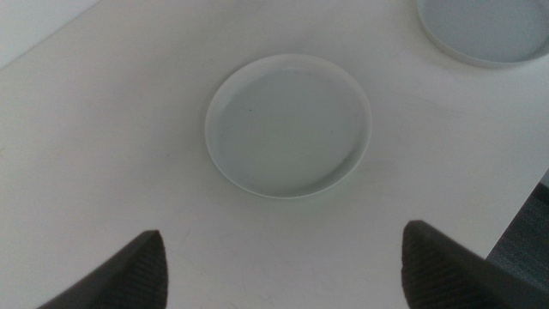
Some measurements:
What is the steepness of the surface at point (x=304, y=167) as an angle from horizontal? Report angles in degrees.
3°
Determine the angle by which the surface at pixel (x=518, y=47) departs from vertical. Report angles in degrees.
88°
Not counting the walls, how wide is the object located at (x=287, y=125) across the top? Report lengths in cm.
18.4 centimeters
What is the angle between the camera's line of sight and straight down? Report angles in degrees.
29°
